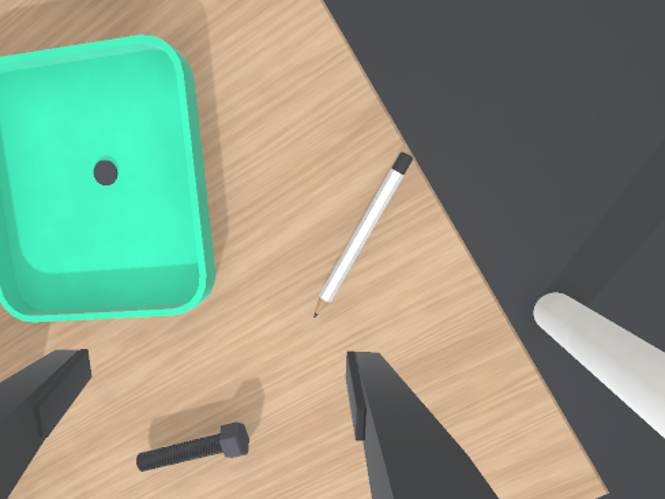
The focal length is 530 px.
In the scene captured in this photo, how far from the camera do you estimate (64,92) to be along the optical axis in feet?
1.35

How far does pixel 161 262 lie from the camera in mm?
417

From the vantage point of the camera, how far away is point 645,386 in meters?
0.71

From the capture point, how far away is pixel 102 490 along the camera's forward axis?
0.45 metres

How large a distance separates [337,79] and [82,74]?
19.9 cm

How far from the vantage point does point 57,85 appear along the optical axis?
1.347ft

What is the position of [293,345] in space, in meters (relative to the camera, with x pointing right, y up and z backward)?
(-0.031, -0.077, -0.416)

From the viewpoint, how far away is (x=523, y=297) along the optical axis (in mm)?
1228

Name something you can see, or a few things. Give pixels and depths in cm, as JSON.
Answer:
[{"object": "pencil", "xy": [364, 231], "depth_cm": 39.1}, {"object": "tray", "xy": [57, 197], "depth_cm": 42.0}, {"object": "coin", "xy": [105, 172], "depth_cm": 41.2}, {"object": "bolt", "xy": [198, 447], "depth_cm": 41.5}]

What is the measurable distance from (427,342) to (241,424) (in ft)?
0.54

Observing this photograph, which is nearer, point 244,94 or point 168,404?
point 244,94

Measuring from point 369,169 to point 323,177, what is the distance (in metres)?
0.04

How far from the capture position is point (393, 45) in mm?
1200

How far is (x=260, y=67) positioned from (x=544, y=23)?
0.97 m

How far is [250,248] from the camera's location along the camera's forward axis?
41.1 centimetres

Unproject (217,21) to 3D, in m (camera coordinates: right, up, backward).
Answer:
(-0.086, 0.168, -0.396)
